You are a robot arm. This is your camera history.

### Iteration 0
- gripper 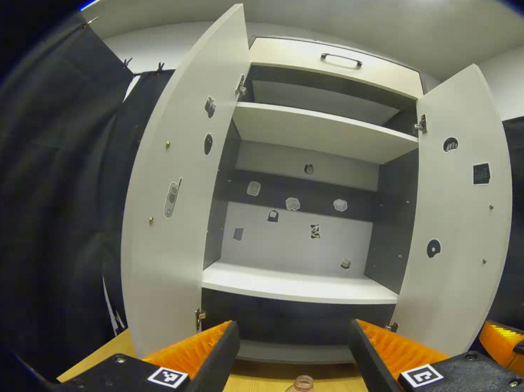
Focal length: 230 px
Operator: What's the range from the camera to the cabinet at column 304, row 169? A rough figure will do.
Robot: roughly 720mm

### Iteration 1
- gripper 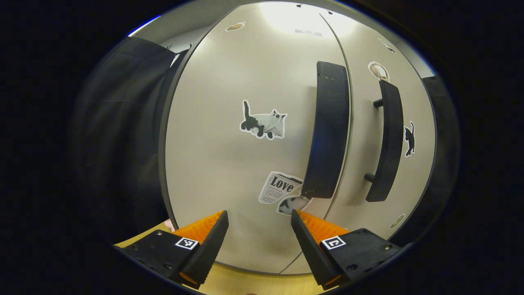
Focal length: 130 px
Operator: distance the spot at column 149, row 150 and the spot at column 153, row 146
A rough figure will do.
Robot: roughly 48mm
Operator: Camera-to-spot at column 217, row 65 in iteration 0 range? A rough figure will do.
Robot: roughly 312mm
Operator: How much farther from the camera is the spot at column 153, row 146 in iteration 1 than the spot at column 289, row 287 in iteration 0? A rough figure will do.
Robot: 172mm
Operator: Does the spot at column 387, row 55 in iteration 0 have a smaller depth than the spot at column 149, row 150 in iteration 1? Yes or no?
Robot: yes
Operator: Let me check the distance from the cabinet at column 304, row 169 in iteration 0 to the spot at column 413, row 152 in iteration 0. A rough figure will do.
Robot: roughly 348mm
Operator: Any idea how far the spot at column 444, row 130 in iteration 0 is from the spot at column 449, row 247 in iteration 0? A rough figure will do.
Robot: roughly 287mm
